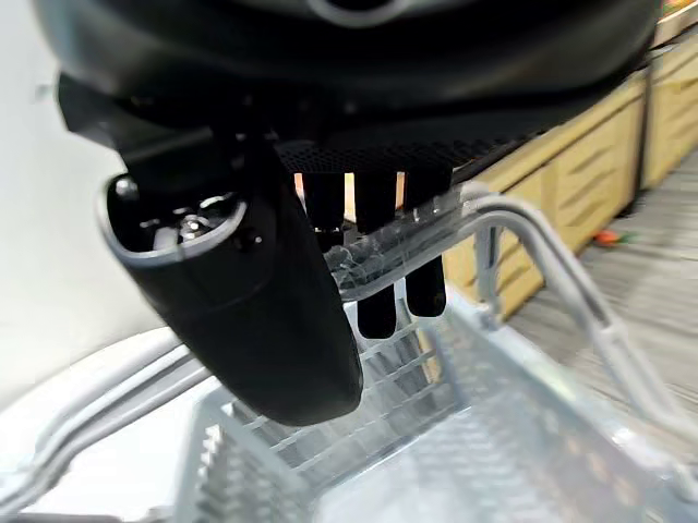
<question>Tell me how much more distant the point at (x=516, y=399) is than the point at (x=209, y=319). Tell me briefly.</question>
<answer>Roughly 7.6 in farther from the camera.</answer>
<question>Tell me how much more distant the point at (x=454, y=440) is than the point at (x=151, y=58). Tell me briefly.</question>
<answer>Roughly 11.8 in farther from the camera.</answer>
<question>Tell me how much more distant the point at (x=231, y=478) is than the point at (x=345, y=401). Tell me briefly.</question>
<answer>Roughly 7.7 in farther from the camera.</answer>
<question>Give me the depth of the point at (x=262, y=65). Answer in a sentence.</question>
<answer>The depth is 1.9 in.</answer>
